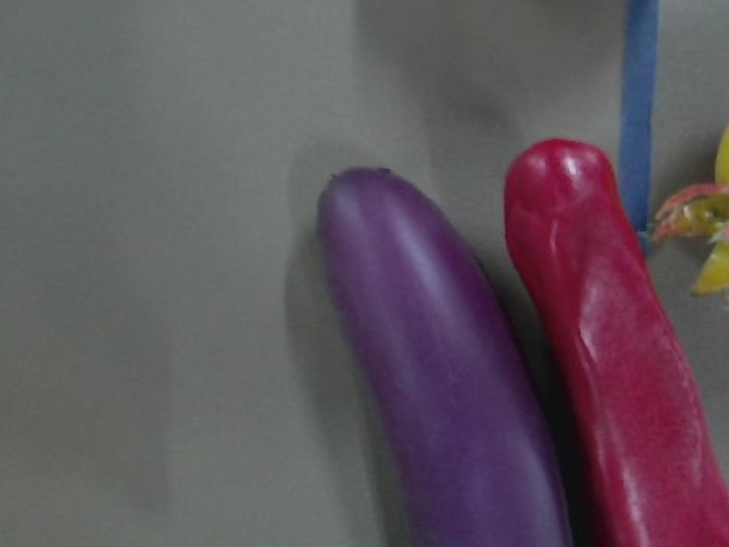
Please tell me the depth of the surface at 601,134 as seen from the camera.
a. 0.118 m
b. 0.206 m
b
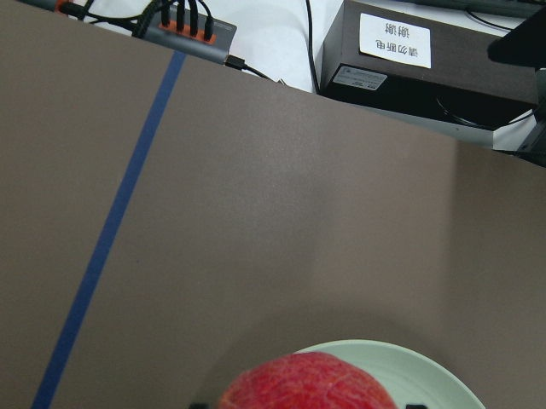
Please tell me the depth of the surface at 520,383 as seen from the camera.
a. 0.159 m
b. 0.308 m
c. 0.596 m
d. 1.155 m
b
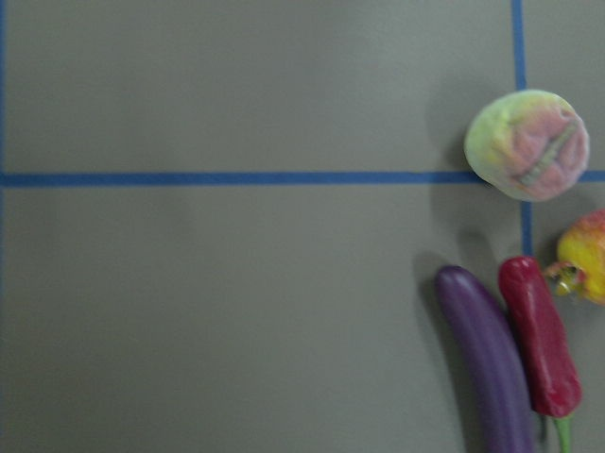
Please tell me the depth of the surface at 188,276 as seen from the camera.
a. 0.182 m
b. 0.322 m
b
